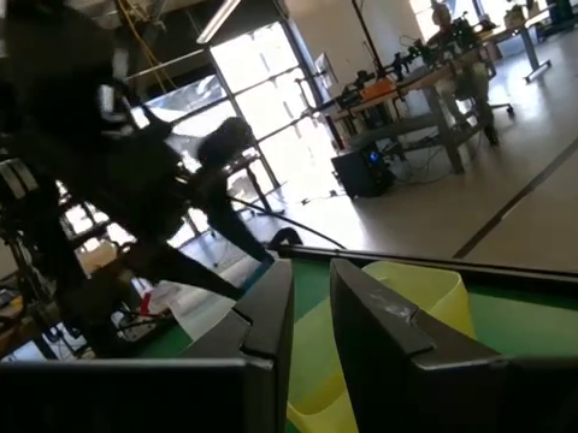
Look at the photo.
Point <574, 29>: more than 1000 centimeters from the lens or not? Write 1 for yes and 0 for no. 0
